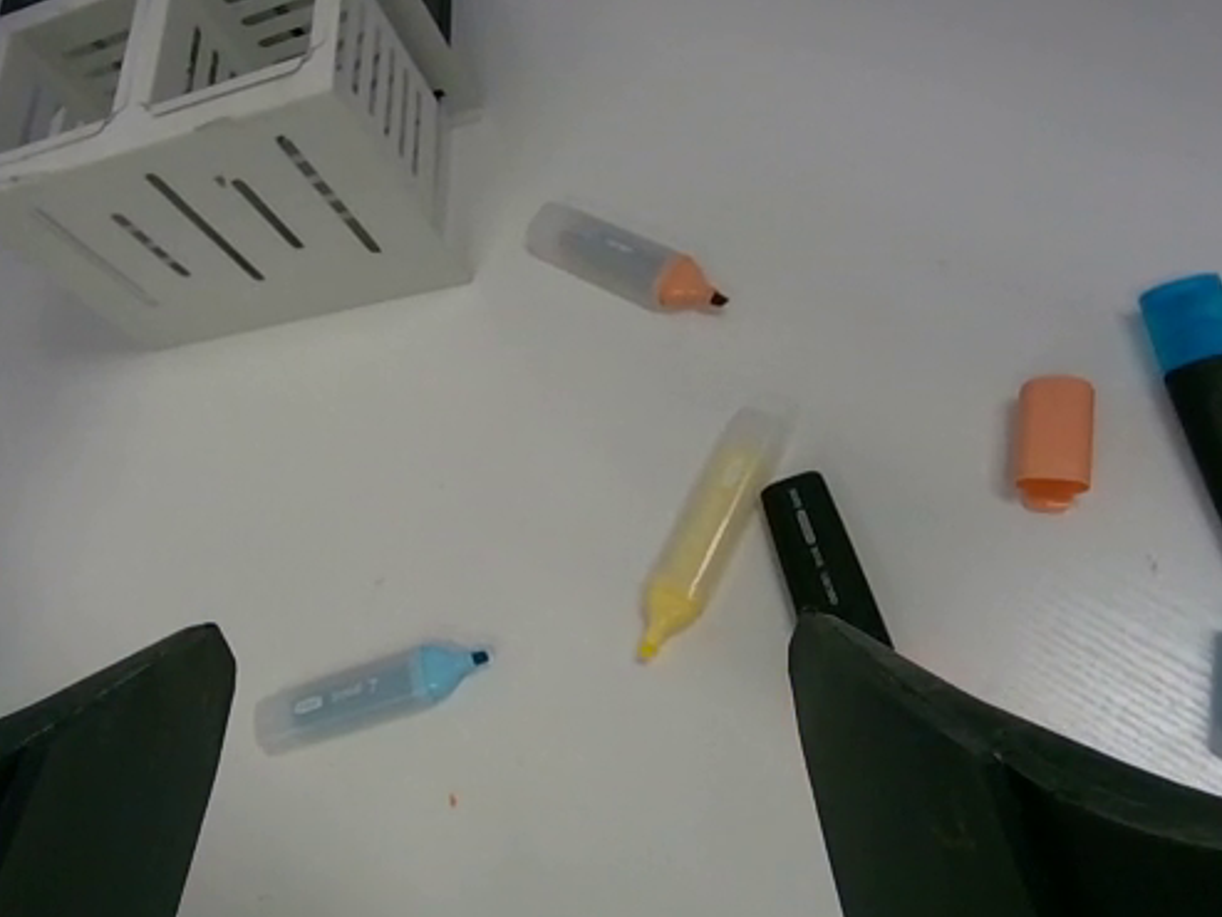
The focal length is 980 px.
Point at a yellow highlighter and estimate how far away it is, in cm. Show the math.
Position in the image: (712, 521)
Opposite edges: (641, 660), (770, 409)
Apparent span = √((770 − 641)² + (660 − 409)²) = 282 px
Actual span ≈ 10.7 cm
Distance = focal length × actual span / apparent span = 980 × 10.7 / 282 = 37.2 cm
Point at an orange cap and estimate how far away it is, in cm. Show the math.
Position in the image: (1052, 464)
Opposite edges: (1051, 512), (1056, 375)
Apparent span = √((1056 − 1051)² + (512 − 375)²) = 137 px
Actual span ≈ 4.7 cm
Distance = focal length × actual span / apparent span = 980 × 4.7 / 137 = 33.6 cm
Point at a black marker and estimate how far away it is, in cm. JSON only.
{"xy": [1218, 390], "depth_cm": 31.5}
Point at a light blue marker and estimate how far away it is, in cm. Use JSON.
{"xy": [415, 680], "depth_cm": 38.1}
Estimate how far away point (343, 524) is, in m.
0.434
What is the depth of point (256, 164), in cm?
38.6
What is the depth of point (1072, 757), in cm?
9.0
